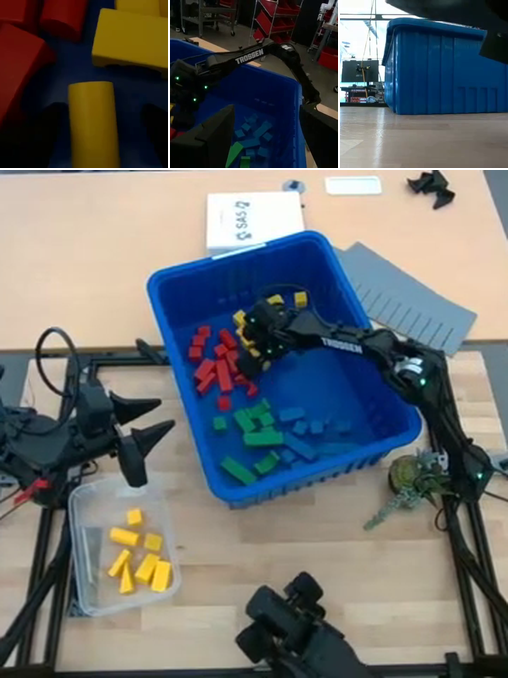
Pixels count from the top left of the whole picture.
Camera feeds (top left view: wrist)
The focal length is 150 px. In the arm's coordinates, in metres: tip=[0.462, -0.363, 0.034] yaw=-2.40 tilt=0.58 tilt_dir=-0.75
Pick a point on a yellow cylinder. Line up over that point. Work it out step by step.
Yellow cylinder: at (93, 122)
Where the gripper would land: (102, 110)
Error right in the picture: about -0.006 m
Error up in the picture: about -0.008 m
Picture right, in the arm's axes = (cos(yaw), sin(yaw)) = (cos(-2.40), sin(-2.40)) = (-0.737, -0.675)
Picture up, in the arm's axes = (-sin(yaw), cos(yaw)) = (0.675, -0.737)
Move = error right * picture right + error up * picture up = -0.006 * (-0.737, -0.675) + (-0.008) * (0.675, -0.737) = (-0.001, 0.010) m
Goal = tip + move = (0.462, -0.363) + (-0.001, 0.010) = (0.461, -0.353) m
Length of the move = sqrt((-0.001)^2 + 0.010^2) = 0.010 m
Lined up before moving (within 0.02 m)? 0.010 < 0.02, so yes
